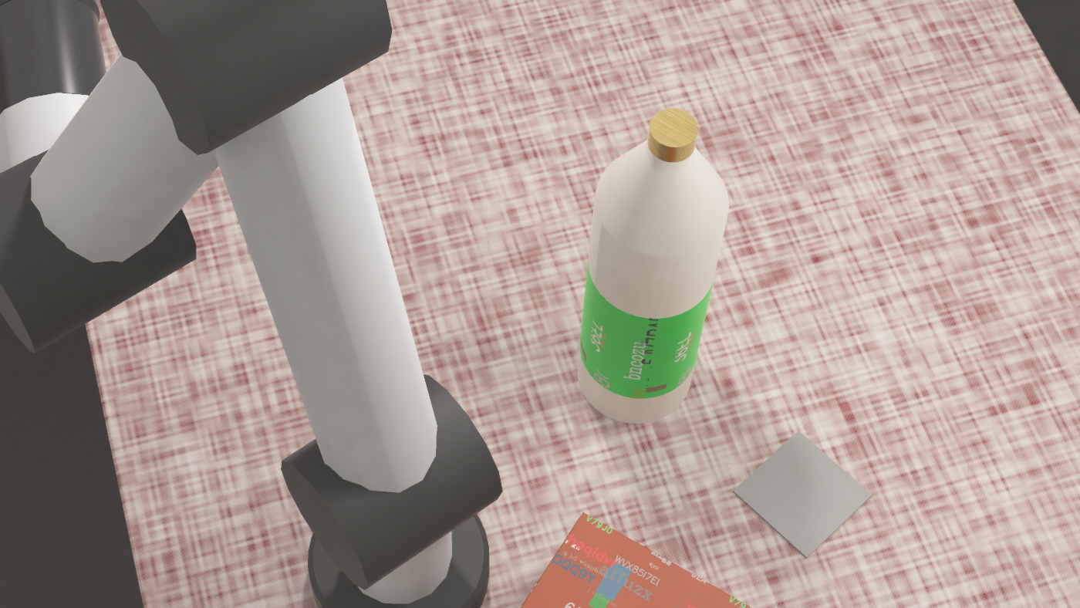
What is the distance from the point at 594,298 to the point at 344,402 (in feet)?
0.860

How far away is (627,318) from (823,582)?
0.813ft

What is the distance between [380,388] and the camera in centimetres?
100.0

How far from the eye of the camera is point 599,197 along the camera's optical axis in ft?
3.716

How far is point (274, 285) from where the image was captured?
93.8cm

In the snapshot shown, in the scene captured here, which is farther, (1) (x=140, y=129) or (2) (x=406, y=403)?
(2) (x=406, y=403)

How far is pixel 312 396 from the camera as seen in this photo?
3.297ft

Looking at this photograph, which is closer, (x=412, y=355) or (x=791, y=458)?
(x=412, y=355)

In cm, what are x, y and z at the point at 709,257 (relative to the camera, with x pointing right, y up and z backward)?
(11.1, 3.1, -114.2)

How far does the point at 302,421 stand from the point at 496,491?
0.825 ft

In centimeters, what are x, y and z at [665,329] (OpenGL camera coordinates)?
(8.6, -1.8, -119.6)

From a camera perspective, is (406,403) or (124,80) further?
(406,403)

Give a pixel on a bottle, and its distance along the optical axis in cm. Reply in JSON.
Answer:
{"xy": [650, 272], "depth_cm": 113.3}

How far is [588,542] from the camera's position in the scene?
118.5 centimetres

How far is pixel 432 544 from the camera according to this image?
3.725 ft

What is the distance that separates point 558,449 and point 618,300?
0.562 feet

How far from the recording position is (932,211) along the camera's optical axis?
4.674ft

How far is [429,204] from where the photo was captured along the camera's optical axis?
141.2 centimetres
